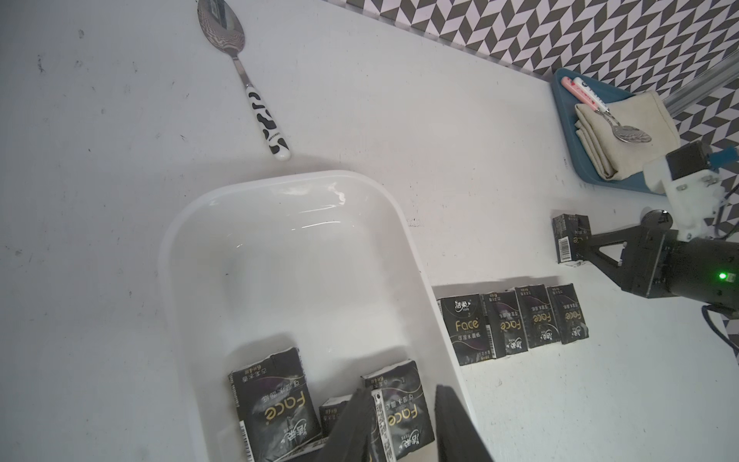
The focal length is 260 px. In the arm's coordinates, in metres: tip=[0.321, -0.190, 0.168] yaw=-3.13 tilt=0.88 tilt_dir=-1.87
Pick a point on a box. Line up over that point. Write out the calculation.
Box: pixel (563, 297)
Going straight down, the gripper lands at: (323, 360)
Offset right in the picture ~ 0.285 m
Offset up in the picture ~ 0.063 m
Picture right, in the arm's axes = (cos(yaw), sin(yaw)) = (cos(-3.13), sin(-3.13)) = (-1.000, -0.012)
Picture up, in the arm's axes = (-sin(yaw), cos(yaw)) = (0.012, -1.000)
Move = offset right * picture right + offset up * picture up = 0.285 * (-1.000, -0.012) + 0.063 * (0.012, -1.000) = (-0.284, -0.066) m
Goal = tip + move = (0.321, -0.190) + (-0.284, -0.066) = (0.037, -0.256) m
Length of the move = sqrt((-0.284)**2 + (-0.066)**2) = 0.292 m
Already lined up (within 0.02 m)? 0.292 >= 0.02, so no
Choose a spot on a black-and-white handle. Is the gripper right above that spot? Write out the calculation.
Black-and-white handle: pixel (275, 140)
Going straight down, the gripper lands at: (323, 360)
Offset right in the picture ~ -0.065 m
Offset up in the picture ~ 0.195 m
Picture right, in the arm's axes = (cos(yaw), sin(yaw)) = (cos(-3.13), sin(-3.13)) = (-1.000, -0.012)
Picture up, in the arm's axes = (-sin(yaw), cos(yaw)) = (0.012, -1.000)
Move = offset right * picture right + offset up * picture up = -0.065 * (-1.000, -0.012) + 0.195 * (0.012, -1.000) = (0.067, -0.194) m
Goal = tip + move = (0.321, -0.190) + (0.067, -0.194) = (0.388, -0.384) m
Length of the move = sqrt(0.067**2 + (-0.194)**2) = 0.205 m
Lined up (within 0.02 m)? 0.205 >= 0.02, so no
